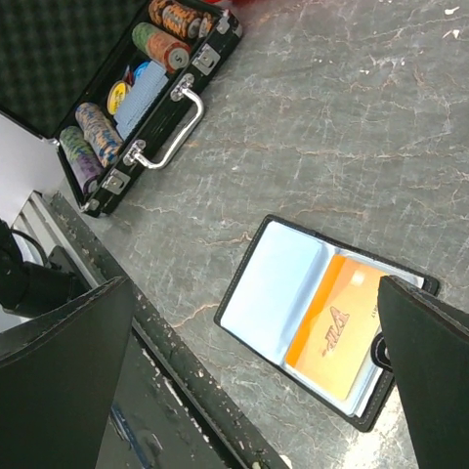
Does the end effector have to travel left to line up with the orange credit card at <328, 352>?
[a] No
[b] Yes
Answer: [a]
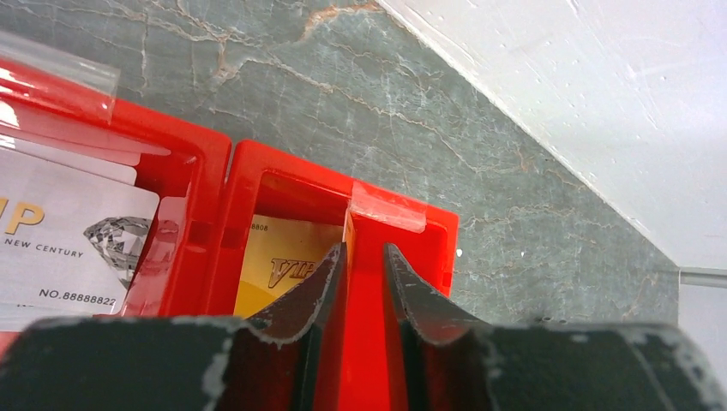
Does the end effector have to travel left to line up with the thin credit card at <76, 216>?
[a] Yes
[b] No
Answer: [a]
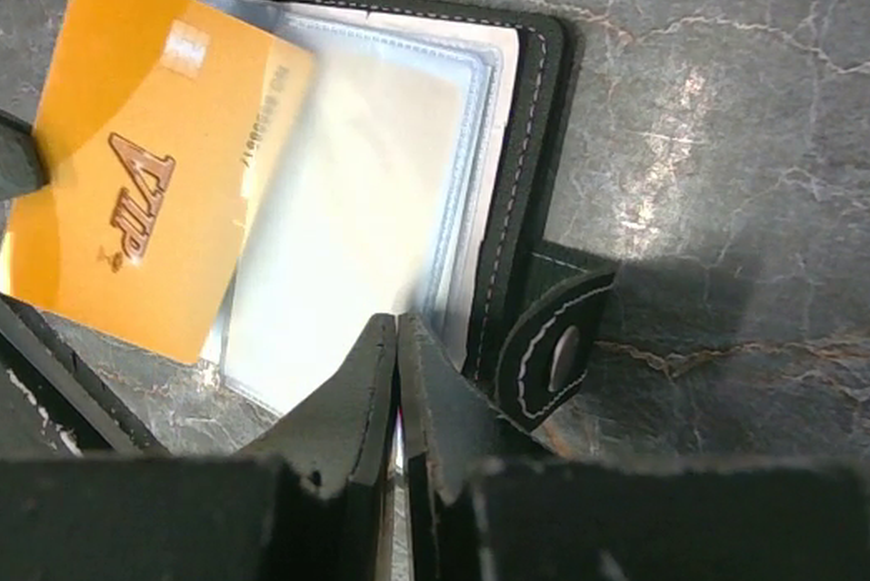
Does the end effector have to travel left to line up with the orange credit card at <177, 85>?
[a] Yes
[b] No
Answer: [a]
